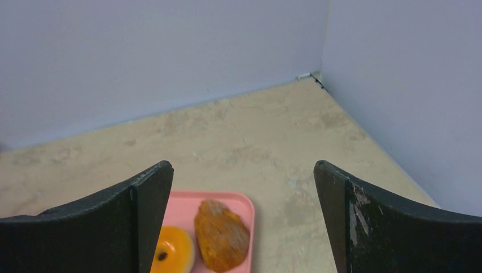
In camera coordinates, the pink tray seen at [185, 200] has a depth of 35.4 centimeters.
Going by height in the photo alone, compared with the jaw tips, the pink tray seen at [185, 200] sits lower.
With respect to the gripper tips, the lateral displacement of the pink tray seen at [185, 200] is 8.5 centimeters left.
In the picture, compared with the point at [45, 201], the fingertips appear higher.
